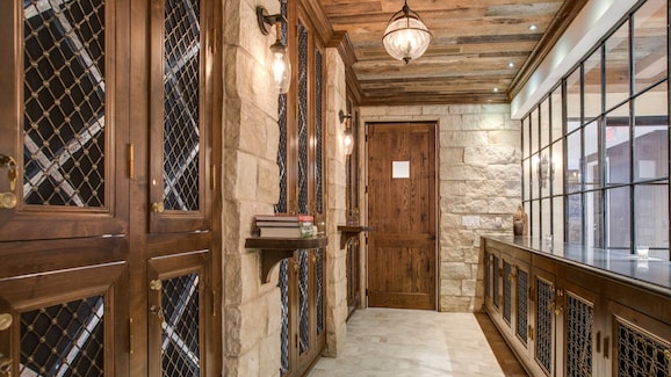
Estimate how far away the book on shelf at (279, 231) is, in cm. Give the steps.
Opposite edges: (258, 232), (300, 232)
True size ≈ 18.8 cm
Apparent size = 300 - 258 = 42 px
Focal length ≈ 400 px
Depth = focal length × true size / apparent size = 400 × 18.8 / 42 = 179.0 cm
